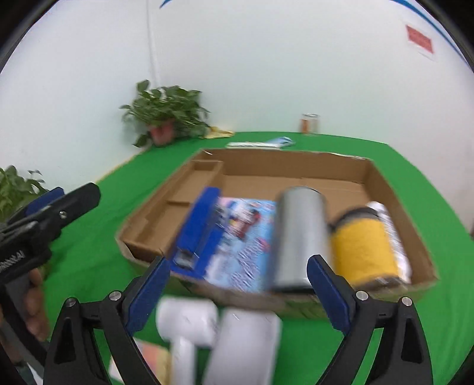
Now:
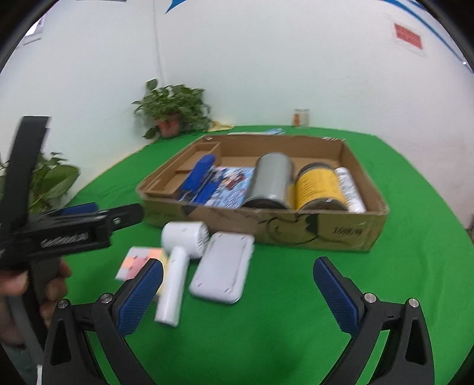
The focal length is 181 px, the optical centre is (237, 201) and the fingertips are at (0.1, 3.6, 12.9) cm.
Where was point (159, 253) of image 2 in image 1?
[157, 348]
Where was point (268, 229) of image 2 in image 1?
[301, 308]
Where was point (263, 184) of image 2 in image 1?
[296, 248]
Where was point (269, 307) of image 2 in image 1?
out of view
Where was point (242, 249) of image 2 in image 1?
[267, 338]
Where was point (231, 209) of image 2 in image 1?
[252, 288]
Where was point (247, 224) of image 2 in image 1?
[271, 303]
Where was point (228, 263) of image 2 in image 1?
[251, 360]
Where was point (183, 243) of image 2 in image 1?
[187, 334]
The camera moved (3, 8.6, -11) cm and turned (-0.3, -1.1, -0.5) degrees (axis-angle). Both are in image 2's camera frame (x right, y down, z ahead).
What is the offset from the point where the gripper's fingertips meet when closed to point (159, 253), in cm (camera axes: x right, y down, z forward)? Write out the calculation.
In image 1: (157, 348)
Lens distortion: too large to triangulate
Depth ≈ 25.1 cm
Right of the camera ≈ -12.0 cm
Down from the camera ≈ 7.9 cm
Offset = (right, down, depth) − fingertips = (-12.0, 7.9, 25.1) − (0.1, 3.6, 12.9) = (-12.1, 4.3, 12.2) cm
Between the fingers? no
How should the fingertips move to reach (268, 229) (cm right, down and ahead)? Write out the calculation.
In image 1: (301, 308)
Lens distortion: too large to triangulate
Depth ≈ 28.2 cm
Right of the camera ≈ 5.0 cm
Down from the camera ≈ 4.5 cm
Offset = (right, down, depth) − fingertips = (5.0, 4.5, 28.2) − (0.1, 3.6, 12.9) = (4.9, 0.9, 15.3) cm
Between the fingers? no
